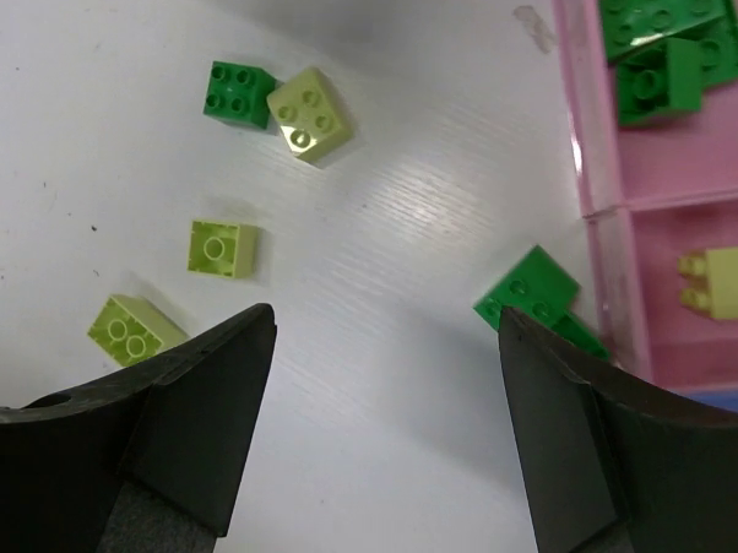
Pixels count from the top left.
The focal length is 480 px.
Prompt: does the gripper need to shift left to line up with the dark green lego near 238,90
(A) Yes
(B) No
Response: (A)

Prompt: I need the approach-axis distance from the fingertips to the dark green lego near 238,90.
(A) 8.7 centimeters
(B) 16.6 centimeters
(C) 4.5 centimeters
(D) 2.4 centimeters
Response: (B)

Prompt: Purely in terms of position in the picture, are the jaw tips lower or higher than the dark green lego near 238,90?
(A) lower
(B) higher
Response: (A)

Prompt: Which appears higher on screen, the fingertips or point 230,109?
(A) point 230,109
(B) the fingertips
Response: (A)

